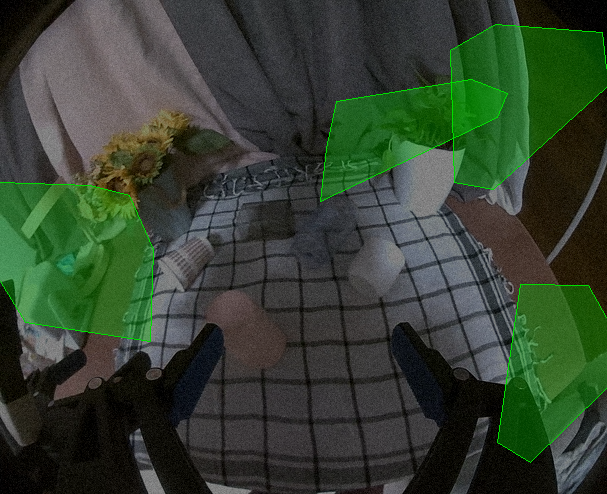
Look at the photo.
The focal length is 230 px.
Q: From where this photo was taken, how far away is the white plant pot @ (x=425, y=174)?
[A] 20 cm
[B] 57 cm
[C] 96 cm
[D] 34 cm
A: D
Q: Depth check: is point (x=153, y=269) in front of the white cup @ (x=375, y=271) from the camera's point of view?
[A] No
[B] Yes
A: A
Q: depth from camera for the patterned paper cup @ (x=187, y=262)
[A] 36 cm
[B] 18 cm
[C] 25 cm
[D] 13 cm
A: A
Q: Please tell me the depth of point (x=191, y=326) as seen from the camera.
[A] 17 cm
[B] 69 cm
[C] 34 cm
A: C
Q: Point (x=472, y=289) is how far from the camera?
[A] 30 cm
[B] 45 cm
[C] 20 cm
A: A
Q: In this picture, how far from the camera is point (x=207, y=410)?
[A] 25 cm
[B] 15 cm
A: A
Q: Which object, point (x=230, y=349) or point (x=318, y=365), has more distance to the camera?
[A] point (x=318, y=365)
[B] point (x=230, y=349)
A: A
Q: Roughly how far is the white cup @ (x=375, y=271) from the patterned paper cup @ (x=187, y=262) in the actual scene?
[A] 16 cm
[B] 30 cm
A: B
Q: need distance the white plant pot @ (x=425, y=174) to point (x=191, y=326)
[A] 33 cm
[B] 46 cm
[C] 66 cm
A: B
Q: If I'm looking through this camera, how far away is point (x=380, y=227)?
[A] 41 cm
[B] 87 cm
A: A
